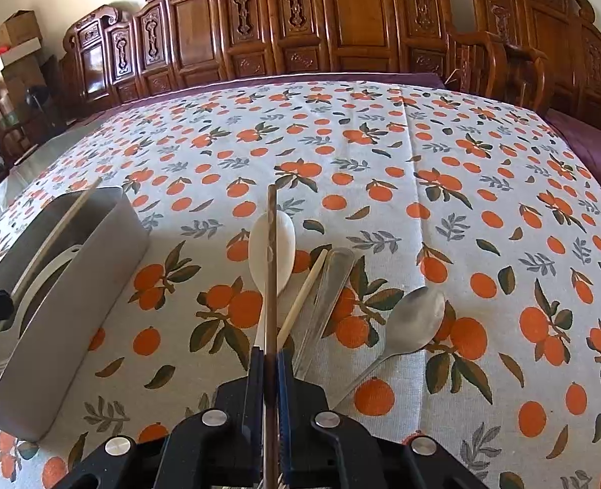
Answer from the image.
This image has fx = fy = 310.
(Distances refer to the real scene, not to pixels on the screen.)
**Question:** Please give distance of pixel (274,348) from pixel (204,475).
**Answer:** It's about 0.069 m.

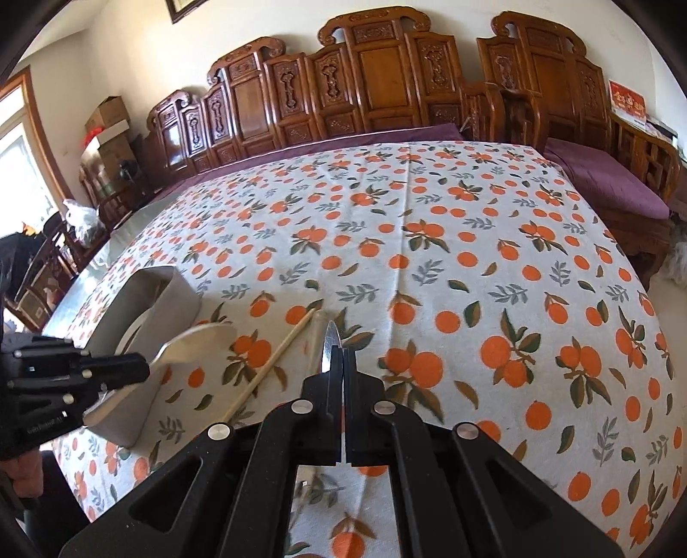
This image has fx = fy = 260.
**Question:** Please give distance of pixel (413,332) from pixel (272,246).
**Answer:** It's about 0.212 m.

